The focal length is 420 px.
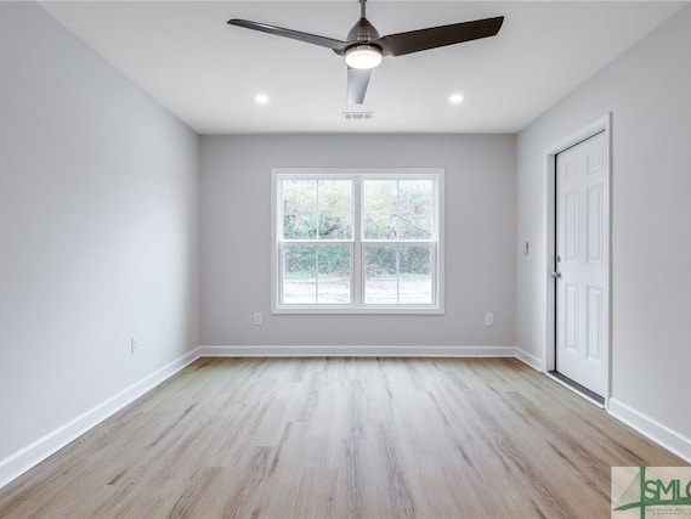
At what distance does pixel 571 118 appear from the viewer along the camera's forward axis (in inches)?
137

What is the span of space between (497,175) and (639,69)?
2058 mm

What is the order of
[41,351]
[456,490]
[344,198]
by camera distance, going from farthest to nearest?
[344,198] > [41,351] > [456,490]

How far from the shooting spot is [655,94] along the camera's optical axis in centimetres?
253

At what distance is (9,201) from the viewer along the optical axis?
6.84 ft

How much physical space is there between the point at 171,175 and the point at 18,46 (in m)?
1.87

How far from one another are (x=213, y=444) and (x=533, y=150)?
12.7 feet

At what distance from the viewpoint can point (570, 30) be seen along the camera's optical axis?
2551mm

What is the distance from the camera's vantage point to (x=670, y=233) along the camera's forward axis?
7.87ft

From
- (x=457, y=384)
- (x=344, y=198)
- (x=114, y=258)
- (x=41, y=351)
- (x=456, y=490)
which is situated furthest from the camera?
(x=344, y=198)

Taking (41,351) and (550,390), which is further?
(550,390)

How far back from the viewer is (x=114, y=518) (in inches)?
69.4

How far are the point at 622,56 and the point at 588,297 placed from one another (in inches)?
69.5

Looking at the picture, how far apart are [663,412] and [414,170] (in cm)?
313

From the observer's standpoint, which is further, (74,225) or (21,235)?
(74,225)

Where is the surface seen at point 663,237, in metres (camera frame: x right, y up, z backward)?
(1.86, 0.13, -2.45)

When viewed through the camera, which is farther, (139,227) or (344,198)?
(344,198)

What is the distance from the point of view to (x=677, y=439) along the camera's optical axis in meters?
2.33

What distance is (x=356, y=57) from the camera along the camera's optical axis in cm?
218

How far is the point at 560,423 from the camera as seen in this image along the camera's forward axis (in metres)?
2.77

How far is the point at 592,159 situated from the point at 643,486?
93.0 inches

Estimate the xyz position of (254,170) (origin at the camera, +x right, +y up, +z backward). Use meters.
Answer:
(-1.01, 0.99, -4.70)

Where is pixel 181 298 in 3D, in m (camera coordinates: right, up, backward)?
(-1.64, -0.39, -4.23)
